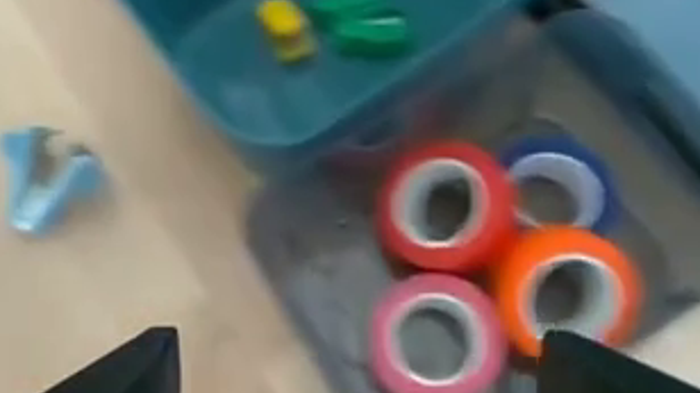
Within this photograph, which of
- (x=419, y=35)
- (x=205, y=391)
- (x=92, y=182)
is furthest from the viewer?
(x=419, y=35)

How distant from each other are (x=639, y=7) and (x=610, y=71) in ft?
3.750

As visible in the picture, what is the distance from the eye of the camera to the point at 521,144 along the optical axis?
381 millimetres

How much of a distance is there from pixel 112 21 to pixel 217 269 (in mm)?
169

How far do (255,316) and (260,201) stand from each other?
0.197 ft

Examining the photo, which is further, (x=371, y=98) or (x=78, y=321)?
(x=78, y=321)

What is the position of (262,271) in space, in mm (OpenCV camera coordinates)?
(-46, 39, 380)

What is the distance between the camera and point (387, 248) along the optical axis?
0.383 metres

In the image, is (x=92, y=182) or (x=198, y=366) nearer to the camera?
(x=198, y=366)

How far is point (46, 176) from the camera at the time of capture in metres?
0.394

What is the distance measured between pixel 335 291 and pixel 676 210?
18.0 centimetres

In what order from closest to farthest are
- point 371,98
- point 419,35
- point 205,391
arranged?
1. point 371,98
2. point 205,391
3. point 419,35

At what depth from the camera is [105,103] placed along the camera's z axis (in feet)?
1.365

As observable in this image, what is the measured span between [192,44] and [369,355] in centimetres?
20.4

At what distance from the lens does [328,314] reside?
370 mm

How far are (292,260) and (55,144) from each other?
151mm

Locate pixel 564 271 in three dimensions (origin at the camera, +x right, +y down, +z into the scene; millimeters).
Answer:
(100, 36, 353)

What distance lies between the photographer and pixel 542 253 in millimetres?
338

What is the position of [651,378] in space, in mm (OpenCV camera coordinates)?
(35, 22, 89)

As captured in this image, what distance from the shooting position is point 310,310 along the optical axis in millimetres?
371

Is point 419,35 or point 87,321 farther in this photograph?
point 419,35

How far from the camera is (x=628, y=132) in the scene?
404 mm

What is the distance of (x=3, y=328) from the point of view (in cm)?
36.7
